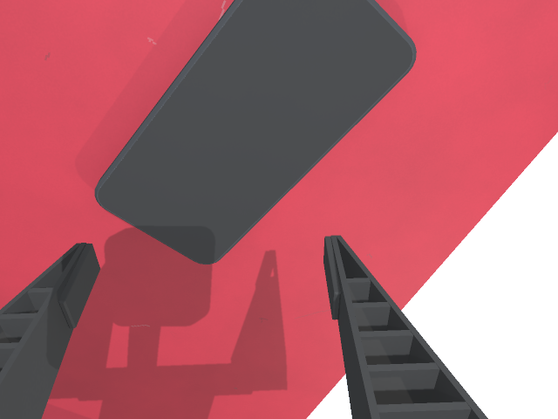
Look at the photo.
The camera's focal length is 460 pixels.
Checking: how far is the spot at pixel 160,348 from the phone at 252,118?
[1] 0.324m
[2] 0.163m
2
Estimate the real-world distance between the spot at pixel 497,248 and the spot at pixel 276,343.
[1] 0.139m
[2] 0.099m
1
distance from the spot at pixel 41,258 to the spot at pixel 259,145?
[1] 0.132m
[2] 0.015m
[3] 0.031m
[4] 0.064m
1
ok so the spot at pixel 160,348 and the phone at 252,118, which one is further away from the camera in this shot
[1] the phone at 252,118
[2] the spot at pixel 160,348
2
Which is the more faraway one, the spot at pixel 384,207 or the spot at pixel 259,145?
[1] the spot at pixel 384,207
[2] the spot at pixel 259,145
1
